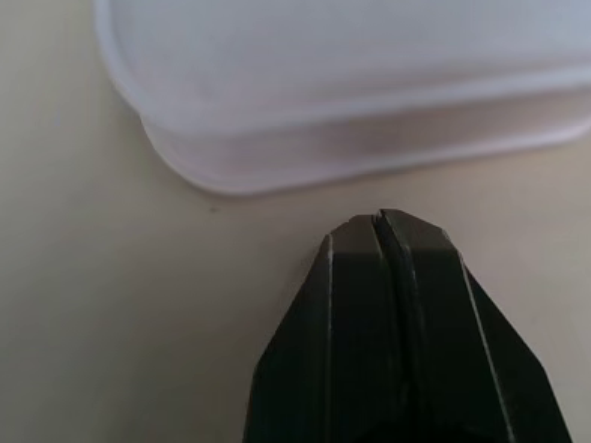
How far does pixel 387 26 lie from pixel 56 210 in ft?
0.215

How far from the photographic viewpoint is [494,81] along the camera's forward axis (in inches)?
3.42

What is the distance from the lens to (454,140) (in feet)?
0.338

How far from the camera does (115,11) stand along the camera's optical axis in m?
0.089

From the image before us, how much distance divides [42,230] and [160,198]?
21 mm

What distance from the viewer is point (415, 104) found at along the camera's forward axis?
0.087 m

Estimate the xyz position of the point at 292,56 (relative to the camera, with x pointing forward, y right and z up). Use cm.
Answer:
(8.6, 0.0, 2.4)

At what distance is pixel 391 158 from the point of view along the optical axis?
4.11 inches

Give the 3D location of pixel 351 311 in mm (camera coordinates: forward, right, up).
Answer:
(66, 6, -10)

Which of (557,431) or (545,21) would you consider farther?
(545,21)

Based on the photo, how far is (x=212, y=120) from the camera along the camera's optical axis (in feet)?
0.278

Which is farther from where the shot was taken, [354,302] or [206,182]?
[206,182]

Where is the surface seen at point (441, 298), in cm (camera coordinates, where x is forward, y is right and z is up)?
(6.6, 1.7, -0.9)

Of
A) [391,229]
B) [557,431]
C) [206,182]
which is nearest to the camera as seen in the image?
[557,431]

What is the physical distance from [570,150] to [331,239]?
59 mm

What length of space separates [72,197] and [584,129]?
9.5 cm

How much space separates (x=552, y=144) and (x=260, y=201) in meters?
0.056

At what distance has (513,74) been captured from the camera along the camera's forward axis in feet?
0.283

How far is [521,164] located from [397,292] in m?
0.053

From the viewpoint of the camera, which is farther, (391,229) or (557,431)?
(391,229)

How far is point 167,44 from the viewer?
8.7 centimetres

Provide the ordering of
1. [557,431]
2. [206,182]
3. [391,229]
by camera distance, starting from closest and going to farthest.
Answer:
[557,431] < [391,229] < [206,182]

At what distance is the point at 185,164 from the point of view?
0.103 metres
